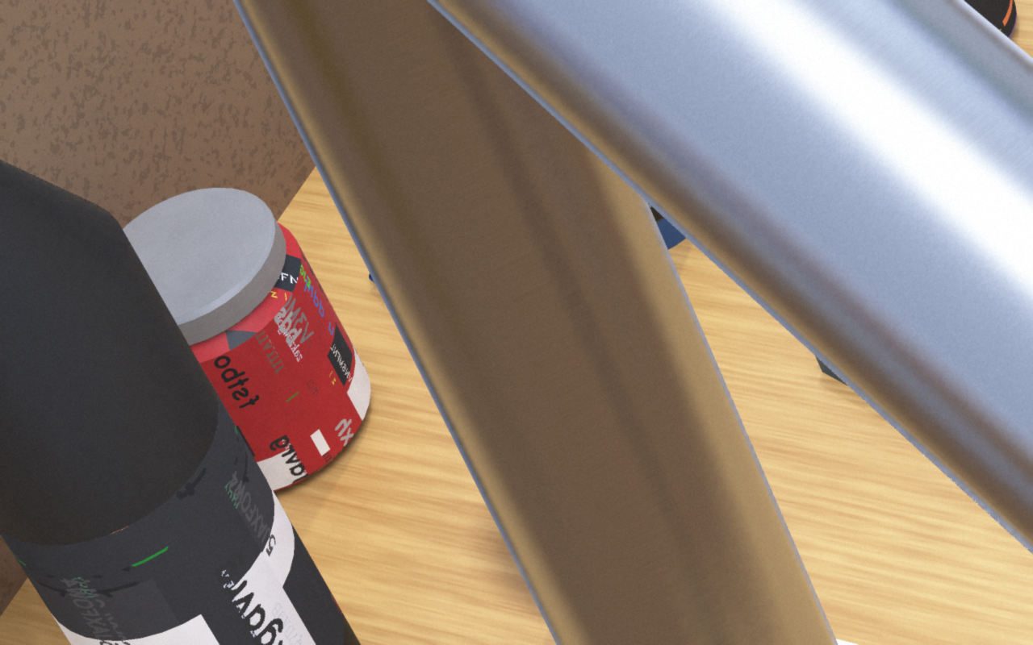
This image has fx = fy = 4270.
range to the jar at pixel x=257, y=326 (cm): 159.9
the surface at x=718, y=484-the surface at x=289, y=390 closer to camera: surface at x=718, y=484
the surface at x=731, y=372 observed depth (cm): 160.8
